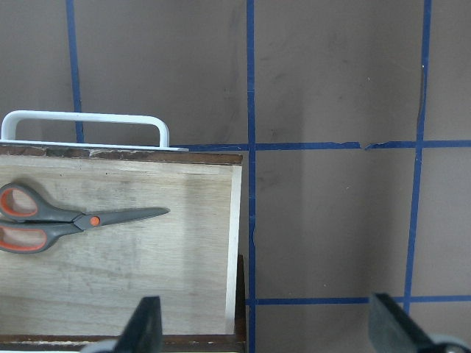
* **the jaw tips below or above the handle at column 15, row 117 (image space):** Below.
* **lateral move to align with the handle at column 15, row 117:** 229 mm left.
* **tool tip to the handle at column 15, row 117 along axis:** 182 mm.
